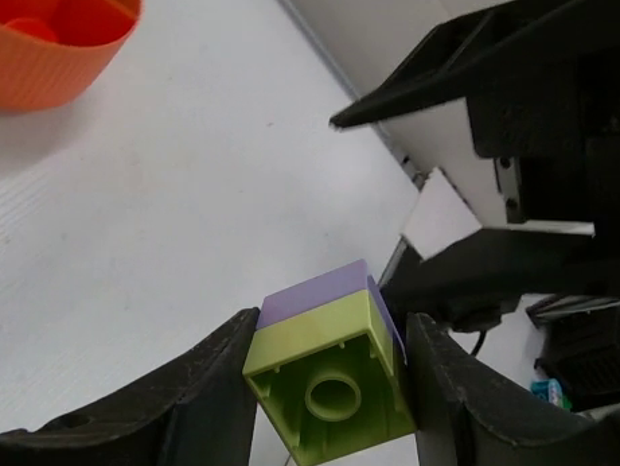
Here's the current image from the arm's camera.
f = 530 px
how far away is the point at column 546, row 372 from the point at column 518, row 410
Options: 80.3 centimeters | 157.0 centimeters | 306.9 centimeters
80.3 centimeters
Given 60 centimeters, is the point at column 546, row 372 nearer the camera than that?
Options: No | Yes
No
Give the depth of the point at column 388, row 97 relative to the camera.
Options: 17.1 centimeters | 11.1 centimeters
17.1 centimeters
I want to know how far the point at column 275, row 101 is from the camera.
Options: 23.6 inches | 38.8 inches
23.6 inches
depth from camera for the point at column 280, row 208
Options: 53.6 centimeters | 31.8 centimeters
53.6 centimeters
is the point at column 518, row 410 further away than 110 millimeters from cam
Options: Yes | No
No
